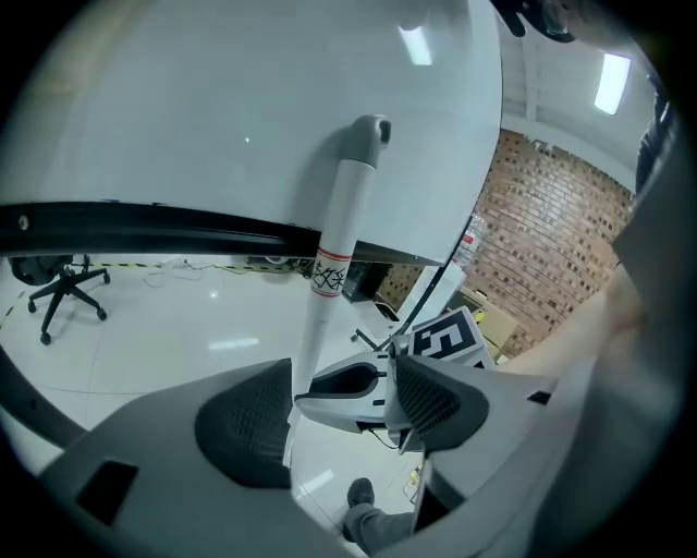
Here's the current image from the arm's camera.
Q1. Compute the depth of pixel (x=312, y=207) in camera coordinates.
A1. 10.4 cm.

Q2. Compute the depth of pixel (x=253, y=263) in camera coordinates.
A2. 168.8 cm.

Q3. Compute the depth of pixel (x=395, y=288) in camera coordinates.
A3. 187.8 cm.

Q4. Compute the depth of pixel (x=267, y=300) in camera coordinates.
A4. 128.5 cm.

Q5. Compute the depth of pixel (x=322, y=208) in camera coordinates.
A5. 11.0 cm.

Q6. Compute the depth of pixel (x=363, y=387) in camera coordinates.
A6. 18.3 cm.

